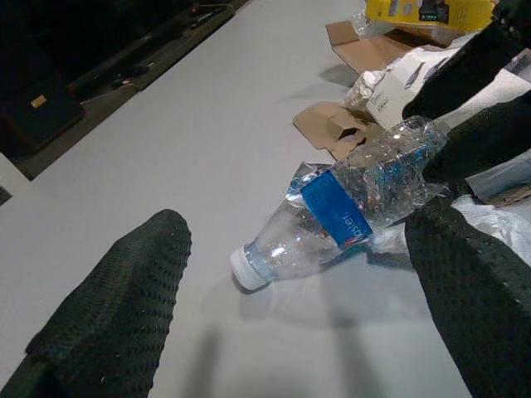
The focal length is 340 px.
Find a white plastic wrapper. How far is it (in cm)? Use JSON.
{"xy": [358, 95], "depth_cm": 34.0}
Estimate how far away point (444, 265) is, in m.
0.08
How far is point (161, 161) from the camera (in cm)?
43.3
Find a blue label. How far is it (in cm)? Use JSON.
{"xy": [338, 213], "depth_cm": 19.4}
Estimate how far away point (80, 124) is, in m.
1.02
